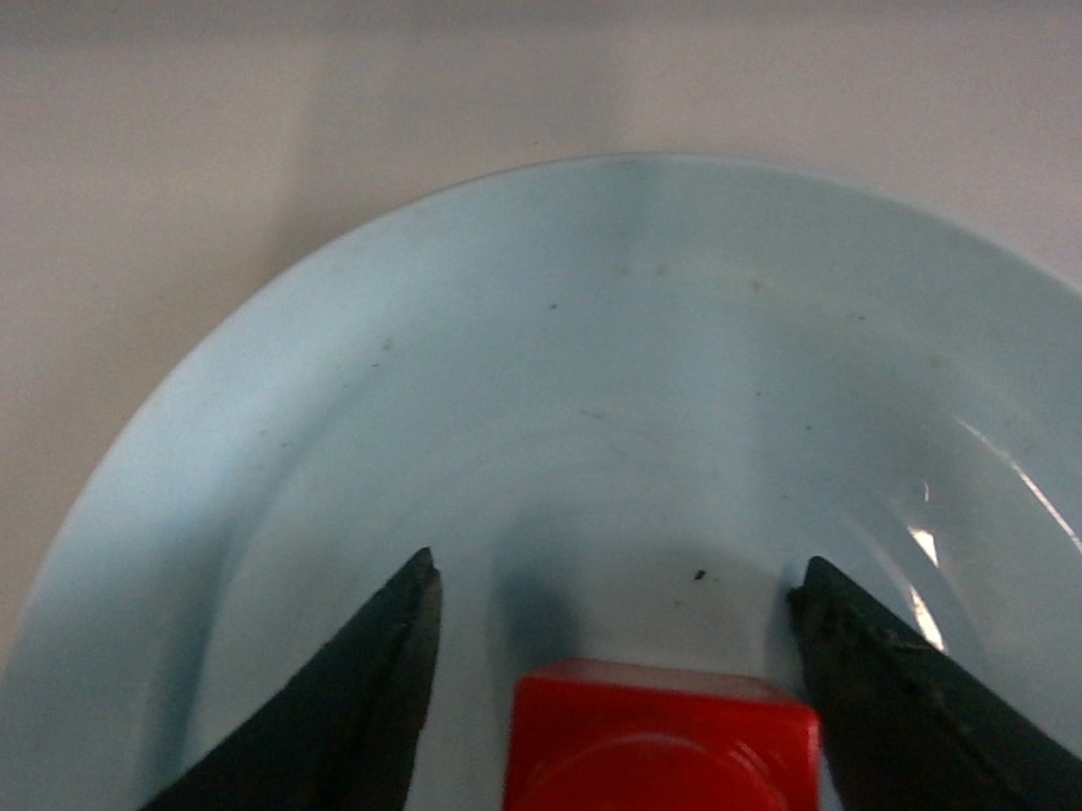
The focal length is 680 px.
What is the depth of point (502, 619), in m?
0.11
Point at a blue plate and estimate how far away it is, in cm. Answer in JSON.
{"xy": [508, 337], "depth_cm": 11.9}
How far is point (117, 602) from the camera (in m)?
0.10
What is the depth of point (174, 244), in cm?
14.6
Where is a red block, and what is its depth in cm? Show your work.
Pixel: (663, 744)
Edges: (511, 740), (820, 740)
Span in pixels = 820 - 511 = 309 px
Actual span ≈ 3.5 cm
Distance from the camera = focal length * actual span / span in pixels = 680 * 3.5 / 309 = 7.7 cm
